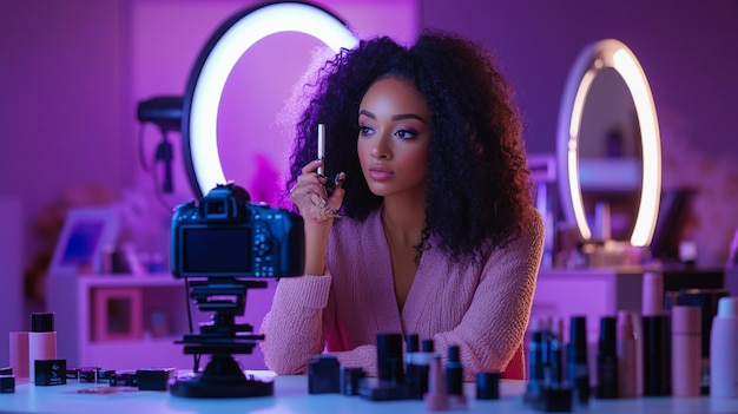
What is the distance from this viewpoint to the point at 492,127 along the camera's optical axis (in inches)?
81.3

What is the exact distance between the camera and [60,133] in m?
5.11

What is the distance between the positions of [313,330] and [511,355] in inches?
13.2

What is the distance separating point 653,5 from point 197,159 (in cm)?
279

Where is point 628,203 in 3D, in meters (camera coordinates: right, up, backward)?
(0.93, 0.01, -4.10)

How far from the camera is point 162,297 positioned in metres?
4.11

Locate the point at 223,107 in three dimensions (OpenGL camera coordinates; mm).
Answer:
(-289, 197, -2273)

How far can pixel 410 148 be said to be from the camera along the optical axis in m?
2.02

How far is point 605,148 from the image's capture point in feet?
13.4

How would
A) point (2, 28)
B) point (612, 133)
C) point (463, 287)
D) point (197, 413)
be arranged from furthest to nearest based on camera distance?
point (2, 28), point (612, 133), point (463, 287), point (197, 413)

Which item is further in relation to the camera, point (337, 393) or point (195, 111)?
point (195, 111)

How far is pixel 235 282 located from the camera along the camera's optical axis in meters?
1.59

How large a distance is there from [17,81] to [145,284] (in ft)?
4.95

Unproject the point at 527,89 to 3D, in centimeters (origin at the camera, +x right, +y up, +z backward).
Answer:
(62, 46, -452)

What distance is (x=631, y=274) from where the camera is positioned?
3.42 meters

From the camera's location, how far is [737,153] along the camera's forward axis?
14.7 feet

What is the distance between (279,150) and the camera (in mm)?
2363

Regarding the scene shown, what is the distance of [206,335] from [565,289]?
6.88 feet

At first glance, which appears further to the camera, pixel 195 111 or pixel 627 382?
pixel 195 111

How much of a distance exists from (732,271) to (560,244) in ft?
2.07

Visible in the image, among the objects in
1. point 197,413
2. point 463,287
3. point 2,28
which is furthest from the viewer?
point 2,28

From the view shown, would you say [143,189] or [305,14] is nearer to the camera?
[305,14]

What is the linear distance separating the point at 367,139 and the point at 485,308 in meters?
0.37
